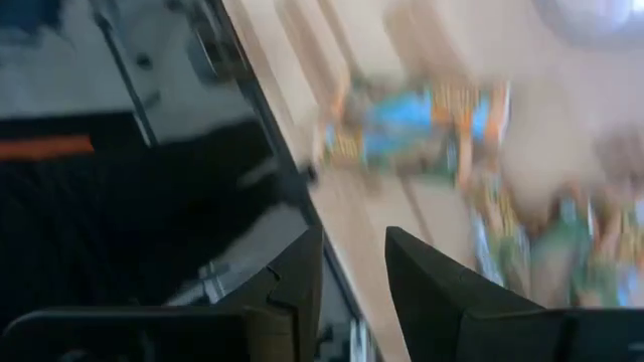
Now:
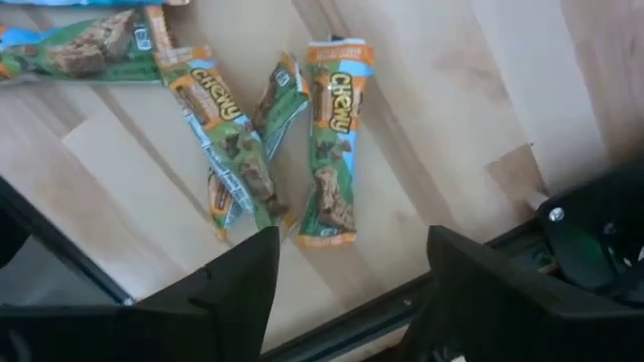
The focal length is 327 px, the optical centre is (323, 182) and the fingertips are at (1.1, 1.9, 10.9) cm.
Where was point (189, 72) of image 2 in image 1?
[487, 195]
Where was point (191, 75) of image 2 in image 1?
[489, 198]
